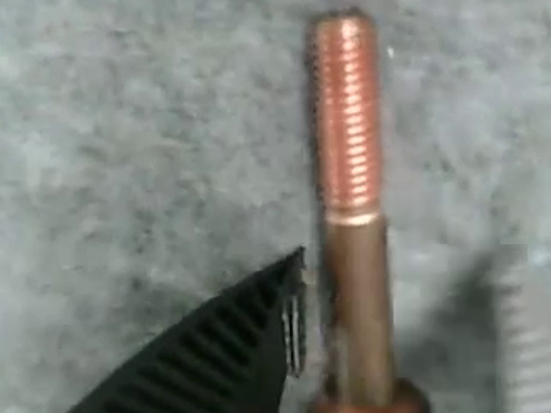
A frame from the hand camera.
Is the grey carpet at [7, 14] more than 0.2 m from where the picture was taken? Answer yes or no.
no

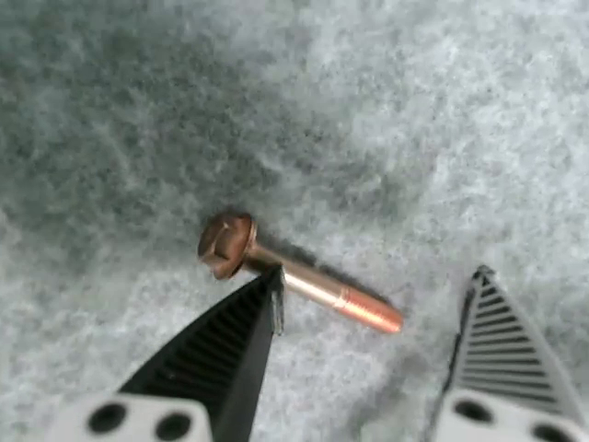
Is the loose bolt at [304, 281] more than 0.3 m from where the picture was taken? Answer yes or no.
no

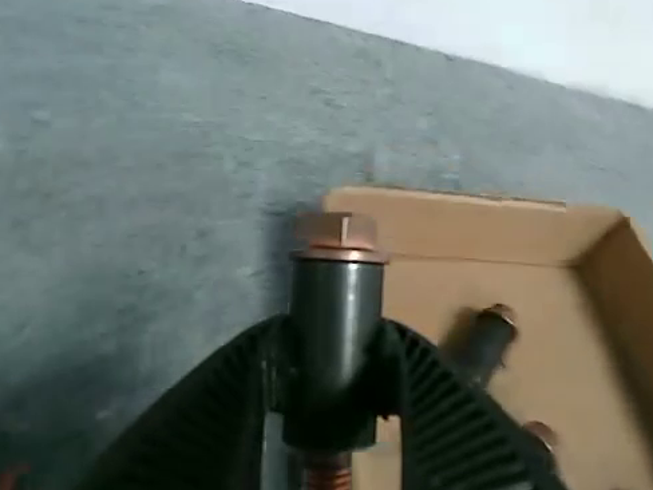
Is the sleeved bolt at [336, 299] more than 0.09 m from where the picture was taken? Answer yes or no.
yes

